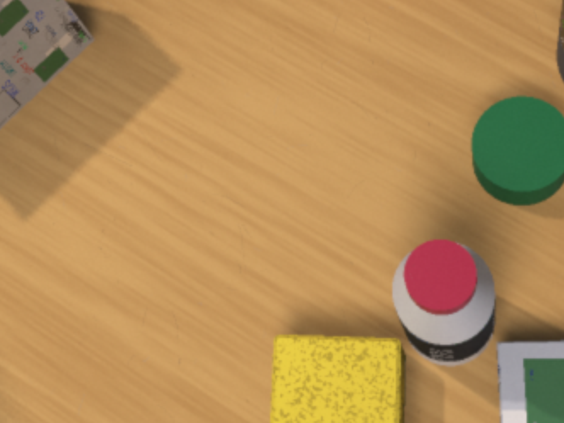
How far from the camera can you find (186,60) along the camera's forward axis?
30.76 inches

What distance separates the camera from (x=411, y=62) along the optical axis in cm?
76.4

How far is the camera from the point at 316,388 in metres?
0.691

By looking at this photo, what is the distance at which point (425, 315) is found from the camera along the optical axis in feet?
2.070

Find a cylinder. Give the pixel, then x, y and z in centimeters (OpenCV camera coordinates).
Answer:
(522, 150), at (11.6, -3.0, 71.4)

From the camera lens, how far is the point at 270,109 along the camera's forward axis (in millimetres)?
768

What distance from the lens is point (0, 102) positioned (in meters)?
0.764

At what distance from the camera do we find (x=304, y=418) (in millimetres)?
689

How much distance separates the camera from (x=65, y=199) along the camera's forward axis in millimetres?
772
